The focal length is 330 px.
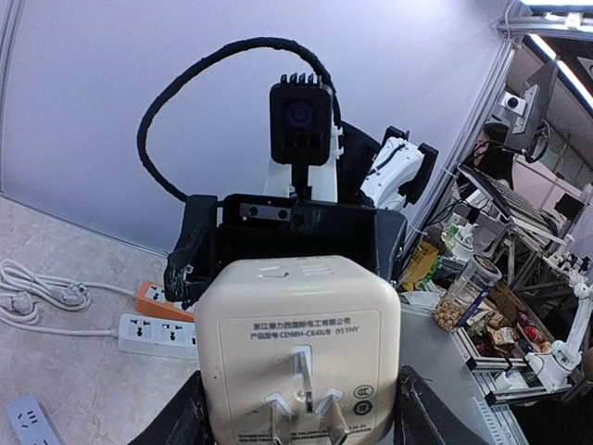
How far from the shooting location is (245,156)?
0.623m

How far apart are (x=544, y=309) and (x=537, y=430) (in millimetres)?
3147

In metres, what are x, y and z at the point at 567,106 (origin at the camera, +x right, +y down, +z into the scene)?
(3.289, -1.422, 2.853)

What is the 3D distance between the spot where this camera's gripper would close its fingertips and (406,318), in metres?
0.762

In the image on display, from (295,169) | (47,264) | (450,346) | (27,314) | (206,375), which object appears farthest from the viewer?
(450,346)

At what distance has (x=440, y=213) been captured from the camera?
0.724 meters

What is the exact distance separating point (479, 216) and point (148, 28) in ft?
2.763

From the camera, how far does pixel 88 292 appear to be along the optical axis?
0.428m

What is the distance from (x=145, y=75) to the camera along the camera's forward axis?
0.530 meters

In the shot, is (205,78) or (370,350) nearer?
(370,350)

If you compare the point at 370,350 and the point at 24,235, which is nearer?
the point at 370,350

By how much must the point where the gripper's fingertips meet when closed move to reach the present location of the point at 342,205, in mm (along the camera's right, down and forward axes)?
(26, -61, 103)

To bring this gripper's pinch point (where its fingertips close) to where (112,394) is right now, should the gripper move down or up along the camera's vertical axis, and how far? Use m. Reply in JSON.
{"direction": "down", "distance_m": 0.172}

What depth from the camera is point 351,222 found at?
19.6cm

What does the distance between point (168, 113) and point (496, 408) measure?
944mm

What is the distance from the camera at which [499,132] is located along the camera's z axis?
0.624 meters

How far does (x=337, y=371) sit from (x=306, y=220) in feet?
0.419

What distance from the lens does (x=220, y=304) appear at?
0.078 meters

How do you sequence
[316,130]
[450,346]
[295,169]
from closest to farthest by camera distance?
[316,130] < [295,169] < [450,346]

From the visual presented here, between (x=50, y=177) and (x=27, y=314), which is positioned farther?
(x=50, y=177)

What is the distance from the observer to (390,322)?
0.269 ft

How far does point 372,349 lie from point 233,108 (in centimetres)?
57.2

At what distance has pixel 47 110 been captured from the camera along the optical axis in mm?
530

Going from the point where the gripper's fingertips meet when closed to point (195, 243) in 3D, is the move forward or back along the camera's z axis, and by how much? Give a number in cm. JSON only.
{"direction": "forward", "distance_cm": 7.1}

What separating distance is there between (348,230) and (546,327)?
3.628 metres

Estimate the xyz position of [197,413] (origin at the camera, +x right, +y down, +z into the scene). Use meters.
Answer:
(-0.027, 0.052, 0.076)

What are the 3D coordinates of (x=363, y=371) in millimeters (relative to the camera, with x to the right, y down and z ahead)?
(18, 40, 81)
